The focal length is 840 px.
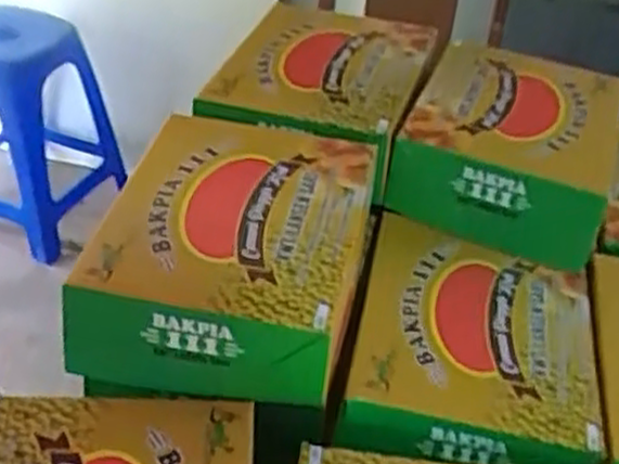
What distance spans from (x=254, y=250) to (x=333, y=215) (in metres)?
0.051

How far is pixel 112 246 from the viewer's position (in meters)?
0.417

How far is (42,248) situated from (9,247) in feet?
0.230

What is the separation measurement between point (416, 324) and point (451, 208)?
89 mm

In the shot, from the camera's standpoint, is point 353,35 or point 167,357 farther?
point 353,35

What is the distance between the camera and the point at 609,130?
1.652ft

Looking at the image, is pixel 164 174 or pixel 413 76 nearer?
pixel 164 174

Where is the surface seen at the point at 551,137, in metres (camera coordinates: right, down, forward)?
(0.144, -0.057, 0.498)

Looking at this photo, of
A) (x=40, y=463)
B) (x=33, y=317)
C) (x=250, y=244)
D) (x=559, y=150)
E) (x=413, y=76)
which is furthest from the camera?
(x=33, y=317)

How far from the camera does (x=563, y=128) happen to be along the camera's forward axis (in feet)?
1.651

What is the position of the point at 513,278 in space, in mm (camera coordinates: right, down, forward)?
(116, 26, 474)

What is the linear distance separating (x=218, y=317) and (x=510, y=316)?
0.165 m

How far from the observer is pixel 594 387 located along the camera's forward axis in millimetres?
417

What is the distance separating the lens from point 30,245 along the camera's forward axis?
1.809m

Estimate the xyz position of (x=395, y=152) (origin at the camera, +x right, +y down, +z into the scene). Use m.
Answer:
(0.050, -0.047, 0.492)

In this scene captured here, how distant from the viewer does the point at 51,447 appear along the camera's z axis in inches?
14.78

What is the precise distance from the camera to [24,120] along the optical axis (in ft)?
5.606

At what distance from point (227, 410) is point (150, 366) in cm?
4.2

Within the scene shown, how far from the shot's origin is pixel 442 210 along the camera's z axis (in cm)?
49.8

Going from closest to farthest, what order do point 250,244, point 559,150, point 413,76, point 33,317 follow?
1. point 250,244
2. point 559,150
3. point 413,76
4. point 33,317

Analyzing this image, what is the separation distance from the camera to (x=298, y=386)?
15.42 inches

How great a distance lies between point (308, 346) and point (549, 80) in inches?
10.74

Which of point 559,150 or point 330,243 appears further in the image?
point 559,150
